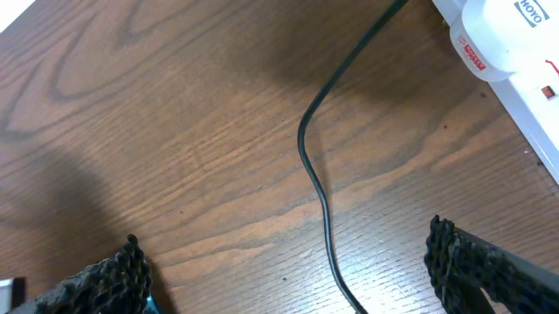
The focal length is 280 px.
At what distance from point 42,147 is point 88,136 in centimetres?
6.6

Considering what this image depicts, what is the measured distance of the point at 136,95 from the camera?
0.274m

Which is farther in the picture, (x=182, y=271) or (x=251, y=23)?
(x=182, y=271)

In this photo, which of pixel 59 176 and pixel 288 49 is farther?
pixel 59 176

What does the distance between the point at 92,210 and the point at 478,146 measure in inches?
13.80

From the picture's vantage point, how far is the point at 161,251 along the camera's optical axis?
0.268 metres

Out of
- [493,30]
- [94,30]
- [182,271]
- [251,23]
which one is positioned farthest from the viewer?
[94,30]

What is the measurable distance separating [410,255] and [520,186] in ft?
0.289

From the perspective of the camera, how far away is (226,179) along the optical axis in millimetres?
250

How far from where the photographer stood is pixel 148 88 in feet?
0.887

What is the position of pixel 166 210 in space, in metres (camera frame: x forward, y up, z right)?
(0.266, -0.052, -0.104)

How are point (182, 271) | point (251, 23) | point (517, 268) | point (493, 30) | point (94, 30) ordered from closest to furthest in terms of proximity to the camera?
point (517, 268)
point (493, 30)
point (251, 23)
point (182, 271)
point (94, 30)

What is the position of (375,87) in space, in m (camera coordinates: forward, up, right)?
(0.216, 0.052, 0.075)

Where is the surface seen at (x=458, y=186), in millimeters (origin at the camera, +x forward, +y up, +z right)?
(202, -22, 131)

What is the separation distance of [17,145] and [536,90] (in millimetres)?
473

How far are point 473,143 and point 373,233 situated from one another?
0.317ft

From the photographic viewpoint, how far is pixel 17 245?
12.54 inches

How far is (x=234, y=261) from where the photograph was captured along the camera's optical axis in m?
0.249

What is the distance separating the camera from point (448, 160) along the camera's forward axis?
0.204 meters

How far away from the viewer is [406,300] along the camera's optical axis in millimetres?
212

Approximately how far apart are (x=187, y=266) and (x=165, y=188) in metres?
0.075

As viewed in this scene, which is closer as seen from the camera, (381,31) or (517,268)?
(517,268)

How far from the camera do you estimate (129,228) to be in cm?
27.8
